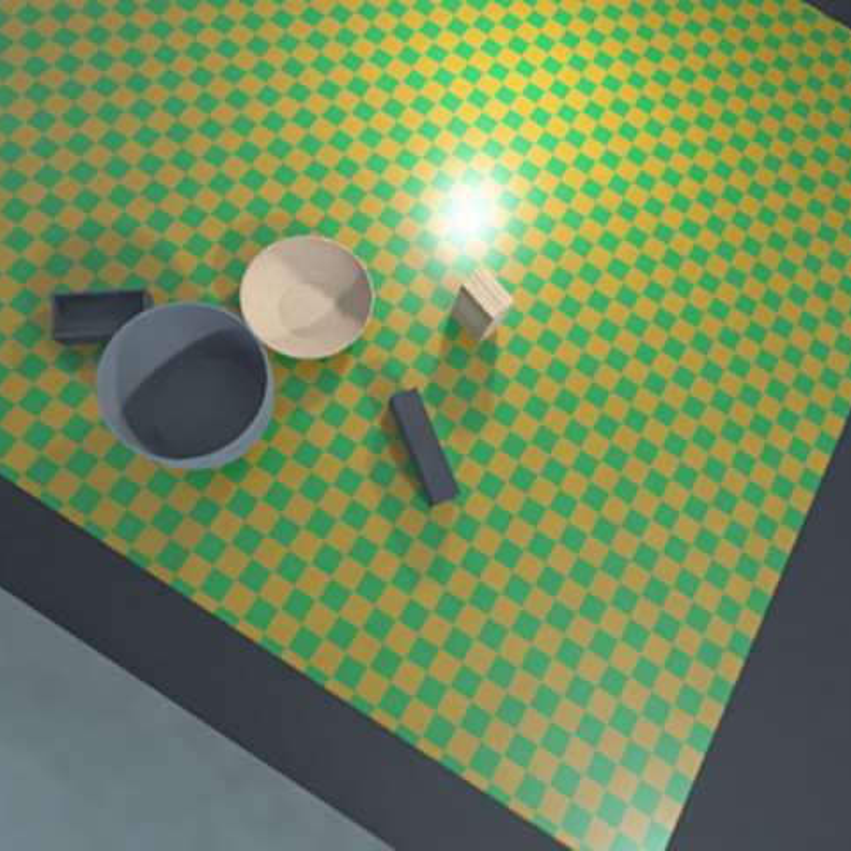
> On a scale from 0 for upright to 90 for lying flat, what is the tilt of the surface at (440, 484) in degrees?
89°
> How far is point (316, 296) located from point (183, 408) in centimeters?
18.8 centimetres
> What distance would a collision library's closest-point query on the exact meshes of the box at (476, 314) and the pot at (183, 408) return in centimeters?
21.0 centimetres
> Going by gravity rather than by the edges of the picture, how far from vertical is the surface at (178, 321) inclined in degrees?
3°
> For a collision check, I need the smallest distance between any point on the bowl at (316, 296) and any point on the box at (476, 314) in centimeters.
8.9 centimetres
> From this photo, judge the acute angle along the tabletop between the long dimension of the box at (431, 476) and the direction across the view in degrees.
68°
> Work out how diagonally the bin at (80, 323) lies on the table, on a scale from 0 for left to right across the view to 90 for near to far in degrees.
7°
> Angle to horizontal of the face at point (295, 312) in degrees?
0°
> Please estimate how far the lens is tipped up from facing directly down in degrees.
15°
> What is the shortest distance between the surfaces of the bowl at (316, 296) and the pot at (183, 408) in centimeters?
1.5 centimetres
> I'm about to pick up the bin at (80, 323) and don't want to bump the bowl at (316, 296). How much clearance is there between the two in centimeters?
9.8 centimetres
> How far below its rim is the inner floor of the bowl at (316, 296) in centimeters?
3.3 centimetres
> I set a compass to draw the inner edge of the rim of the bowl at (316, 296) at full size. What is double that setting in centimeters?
13.6 centimetres
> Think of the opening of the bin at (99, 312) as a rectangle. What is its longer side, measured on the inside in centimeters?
8.7 centimetres
